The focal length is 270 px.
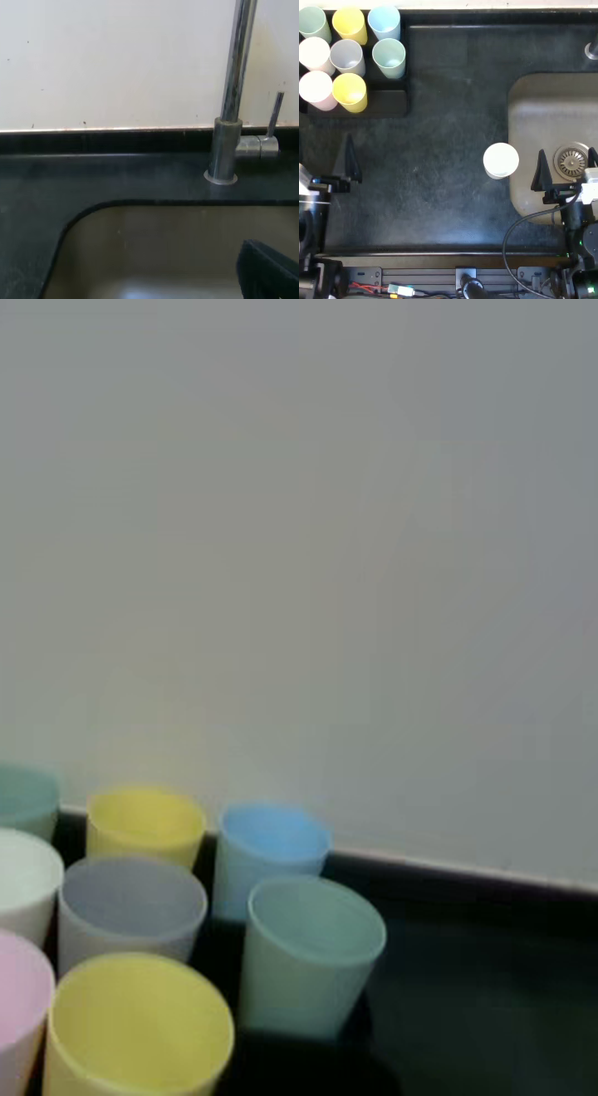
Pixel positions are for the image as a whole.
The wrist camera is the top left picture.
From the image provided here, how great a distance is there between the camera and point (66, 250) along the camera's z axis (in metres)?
0.303

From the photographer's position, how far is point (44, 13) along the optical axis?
0.412m

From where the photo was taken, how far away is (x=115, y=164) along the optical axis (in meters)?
0.470

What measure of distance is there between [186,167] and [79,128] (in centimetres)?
20.4

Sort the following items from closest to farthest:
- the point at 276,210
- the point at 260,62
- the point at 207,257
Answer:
the point at 207,257
the point at 276,210
the point at 260,62

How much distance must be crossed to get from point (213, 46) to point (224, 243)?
0.304 metres

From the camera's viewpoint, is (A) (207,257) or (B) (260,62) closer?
(A) (207,257)

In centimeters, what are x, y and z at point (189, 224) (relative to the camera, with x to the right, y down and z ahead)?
(4.8, 9.5, 35.4)

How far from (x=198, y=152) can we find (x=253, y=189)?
12.5 centimetres

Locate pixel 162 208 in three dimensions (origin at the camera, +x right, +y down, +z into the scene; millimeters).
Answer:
(16, 80, 378)

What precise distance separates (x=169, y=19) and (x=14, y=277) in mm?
414

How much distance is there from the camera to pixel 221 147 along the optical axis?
41.3 cm

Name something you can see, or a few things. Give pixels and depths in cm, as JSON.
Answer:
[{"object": "faucet", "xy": [232, 125], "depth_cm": 39.8}]

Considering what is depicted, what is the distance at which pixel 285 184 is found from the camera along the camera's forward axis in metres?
0.429

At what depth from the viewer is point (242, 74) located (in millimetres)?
385

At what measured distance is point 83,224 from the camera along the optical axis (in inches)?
13.45

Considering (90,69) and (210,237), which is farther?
(90,69)

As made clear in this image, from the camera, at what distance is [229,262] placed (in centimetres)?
30.5
